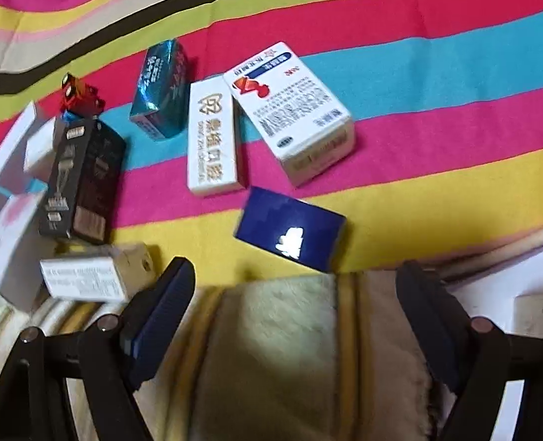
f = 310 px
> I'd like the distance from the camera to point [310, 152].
~14.0 cm.
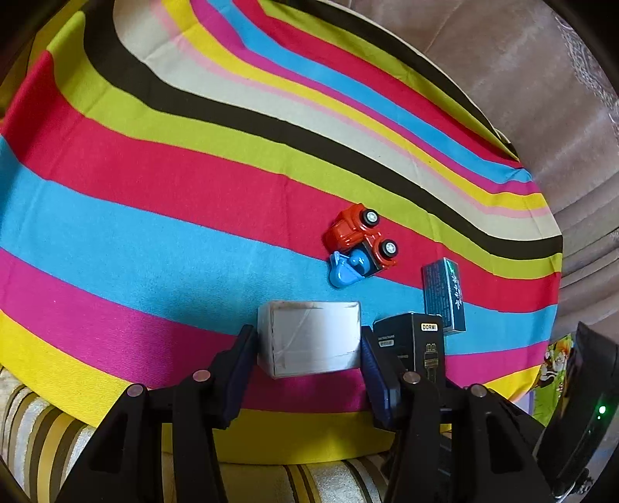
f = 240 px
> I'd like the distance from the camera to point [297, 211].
~18.1 cm.
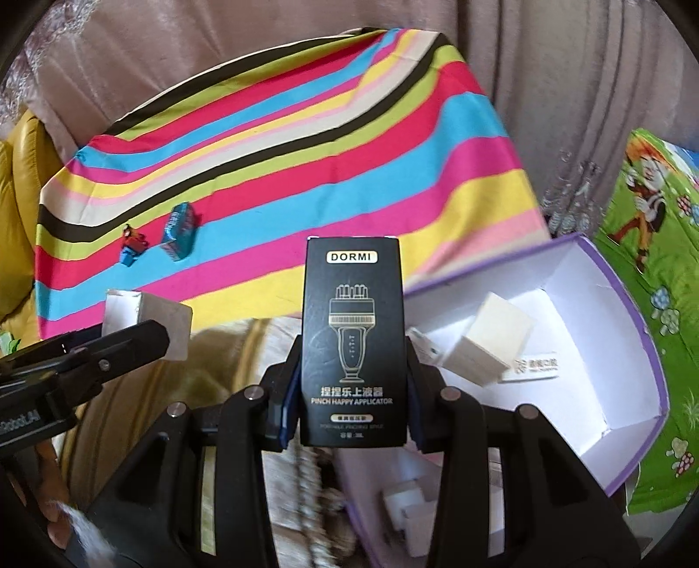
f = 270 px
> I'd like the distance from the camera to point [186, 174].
~39.3 cm.
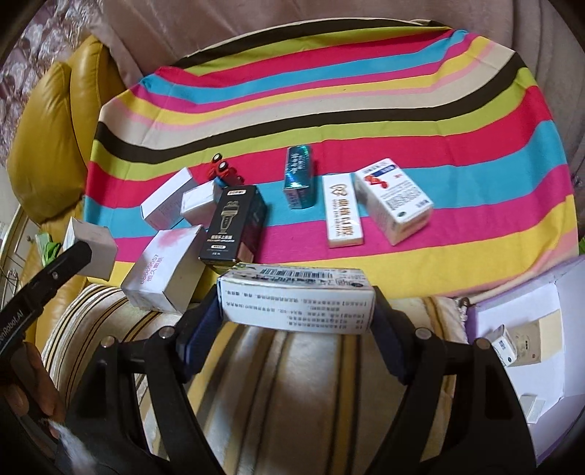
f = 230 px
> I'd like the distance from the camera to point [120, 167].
~35.3 cm.
